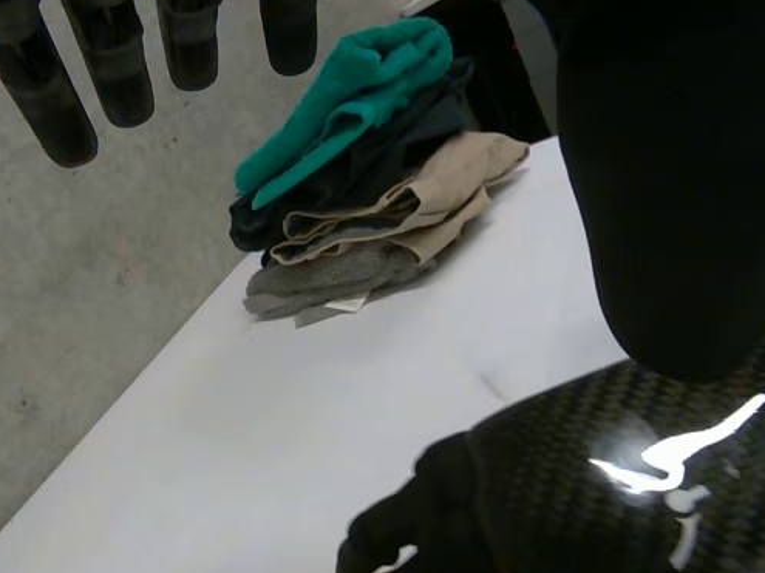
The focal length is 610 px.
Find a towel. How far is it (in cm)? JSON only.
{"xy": [371, 76], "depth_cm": 50.2}
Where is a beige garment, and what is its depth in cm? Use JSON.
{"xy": [447, 192], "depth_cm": 53.1}
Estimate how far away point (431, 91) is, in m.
0.55
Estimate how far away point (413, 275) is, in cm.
56.4
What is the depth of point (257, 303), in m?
0.67
